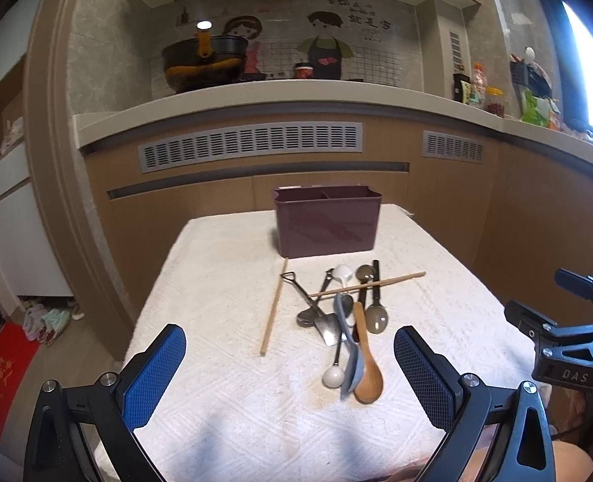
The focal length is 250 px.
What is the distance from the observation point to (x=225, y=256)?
444mm

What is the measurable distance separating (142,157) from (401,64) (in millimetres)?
1254

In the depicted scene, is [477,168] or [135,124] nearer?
[135,124]

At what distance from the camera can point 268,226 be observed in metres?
0.558

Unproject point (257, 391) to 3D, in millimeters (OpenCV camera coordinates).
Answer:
(-39, 150, 211)

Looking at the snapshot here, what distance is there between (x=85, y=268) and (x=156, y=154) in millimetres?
393

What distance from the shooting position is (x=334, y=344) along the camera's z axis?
0.266 m

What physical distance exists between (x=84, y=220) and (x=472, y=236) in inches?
51.85

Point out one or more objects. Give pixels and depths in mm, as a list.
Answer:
- small shovel-shaped spoon (321, 317): 295 mm

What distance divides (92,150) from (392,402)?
86.0 cm

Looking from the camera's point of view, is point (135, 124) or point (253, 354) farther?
point (135, 124)

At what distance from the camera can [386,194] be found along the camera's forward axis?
2.217 ft

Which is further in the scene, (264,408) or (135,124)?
(135,124)

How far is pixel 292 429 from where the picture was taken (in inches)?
6.87

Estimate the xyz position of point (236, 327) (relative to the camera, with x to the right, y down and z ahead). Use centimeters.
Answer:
(-7.5, 10.9, 29.3)

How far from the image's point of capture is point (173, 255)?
1.461 feet

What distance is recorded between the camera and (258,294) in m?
0.349

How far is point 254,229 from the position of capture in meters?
0.545
